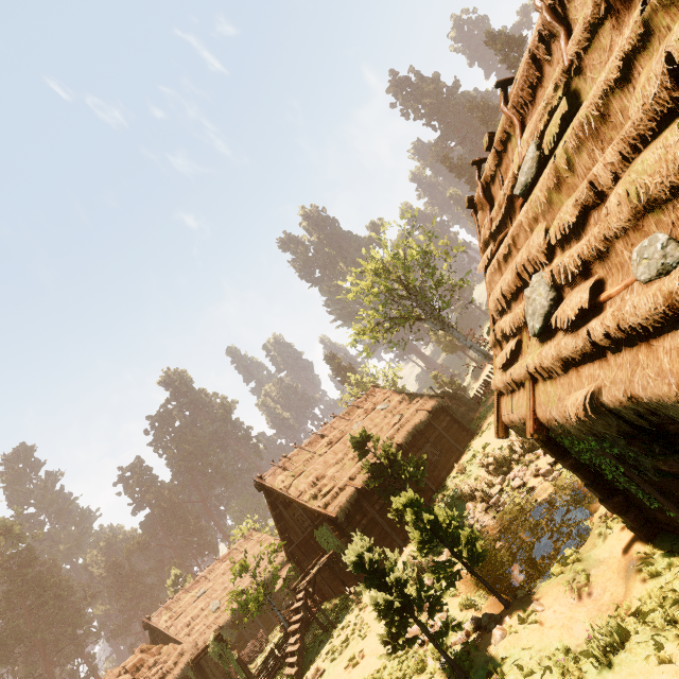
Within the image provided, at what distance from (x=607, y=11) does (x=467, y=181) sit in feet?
204

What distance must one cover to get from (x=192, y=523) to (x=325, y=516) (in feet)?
195

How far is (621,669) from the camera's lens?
17.0 feet

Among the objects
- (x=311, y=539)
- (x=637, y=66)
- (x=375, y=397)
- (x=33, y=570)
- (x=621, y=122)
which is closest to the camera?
(x=637, y=66)

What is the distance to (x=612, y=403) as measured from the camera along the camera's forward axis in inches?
161

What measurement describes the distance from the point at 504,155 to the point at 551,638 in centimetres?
1020

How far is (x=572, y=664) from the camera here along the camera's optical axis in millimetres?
6066

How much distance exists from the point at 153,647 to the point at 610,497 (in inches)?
1214

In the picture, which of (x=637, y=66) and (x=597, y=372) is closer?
(x=637, y=66)

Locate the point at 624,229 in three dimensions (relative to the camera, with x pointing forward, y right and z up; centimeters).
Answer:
(376, 315, 121)

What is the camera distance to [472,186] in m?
58.8

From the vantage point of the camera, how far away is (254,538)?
37.0 meters

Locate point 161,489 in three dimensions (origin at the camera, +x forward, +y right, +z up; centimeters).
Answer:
(6638, -3474, -2935)

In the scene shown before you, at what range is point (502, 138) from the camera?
7.10 m

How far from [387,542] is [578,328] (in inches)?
641

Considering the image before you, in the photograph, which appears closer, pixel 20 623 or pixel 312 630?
pixel 312 630

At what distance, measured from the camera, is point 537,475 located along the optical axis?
13570mm

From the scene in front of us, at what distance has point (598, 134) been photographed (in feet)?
13.5

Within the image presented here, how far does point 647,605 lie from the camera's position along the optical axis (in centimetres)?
570

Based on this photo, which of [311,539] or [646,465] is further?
[311,539]

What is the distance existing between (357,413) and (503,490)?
11879mm

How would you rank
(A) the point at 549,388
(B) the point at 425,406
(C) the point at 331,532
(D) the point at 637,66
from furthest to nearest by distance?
1. (B) the point at 425,406
2. (C) the point at 331,532
3. (A) the point at 549,388
4. (D) the point at 637,66

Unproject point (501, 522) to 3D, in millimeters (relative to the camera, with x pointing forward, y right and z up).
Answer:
(13984, 6664, -7538)
